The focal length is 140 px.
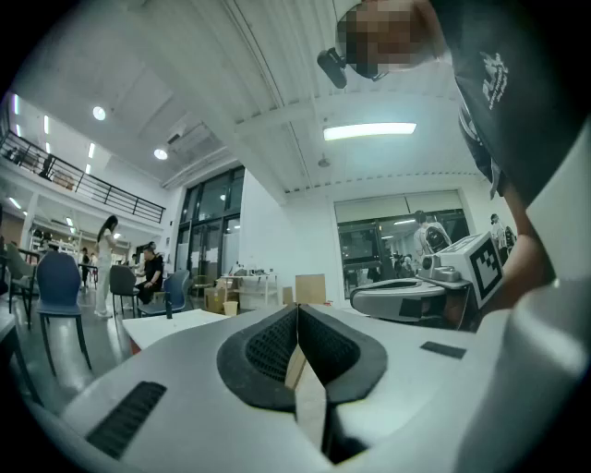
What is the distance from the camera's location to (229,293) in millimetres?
2608

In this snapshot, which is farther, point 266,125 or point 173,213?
point 173,213

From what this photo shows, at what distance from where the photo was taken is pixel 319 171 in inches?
99.49

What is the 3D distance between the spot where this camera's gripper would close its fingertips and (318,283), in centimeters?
271.7

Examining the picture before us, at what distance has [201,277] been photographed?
3.641 meters

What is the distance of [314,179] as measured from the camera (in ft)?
9.093

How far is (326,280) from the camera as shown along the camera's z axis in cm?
263.4

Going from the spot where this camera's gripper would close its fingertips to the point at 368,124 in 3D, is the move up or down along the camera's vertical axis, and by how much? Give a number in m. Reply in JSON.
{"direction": "up", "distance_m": 1.264}

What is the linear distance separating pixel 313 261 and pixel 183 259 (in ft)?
15.439

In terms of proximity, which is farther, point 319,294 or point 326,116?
point 319,294

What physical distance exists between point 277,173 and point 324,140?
3.469 feet

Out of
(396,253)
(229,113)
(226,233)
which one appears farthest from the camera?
(226,233)

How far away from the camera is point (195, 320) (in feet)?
2.335

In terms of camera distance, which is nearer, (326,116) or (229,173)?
(326,116)

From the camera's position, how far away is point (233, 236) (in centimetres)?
385.4

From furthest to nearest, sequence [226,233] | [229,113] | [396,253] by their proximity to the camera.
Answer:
[226,233] → [396,253] → [229,113]

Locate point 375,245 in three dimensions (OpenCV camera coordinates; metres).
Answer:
(1.694, 0.261, 2.719)

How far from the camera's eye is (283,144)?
185.9cm

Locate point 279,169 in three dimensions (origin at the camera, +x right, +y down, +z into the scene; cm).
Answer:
(-30.2, -116.1, 239.1)

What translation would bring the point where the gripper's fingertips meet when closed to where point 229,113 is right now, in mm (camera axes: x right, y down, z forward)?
(-795, -1477, 1134)

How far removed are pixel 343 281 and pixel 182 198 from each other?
6.565 m

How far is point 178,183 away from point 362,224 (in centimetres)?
709.9

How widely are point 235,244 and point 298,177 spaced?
2.542 metres

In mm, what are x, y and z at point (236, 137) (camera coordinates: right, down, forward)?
(-740, -1205, 1462)

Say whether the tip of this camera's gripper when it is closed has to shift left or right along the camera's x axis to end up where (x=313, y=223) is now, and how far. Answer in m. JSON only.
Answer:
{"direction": "right", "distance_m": 0.374}

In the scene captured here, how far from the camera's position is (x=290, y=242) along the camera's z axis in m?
3.016

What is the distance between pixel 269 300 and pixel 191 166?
5378 millimetres
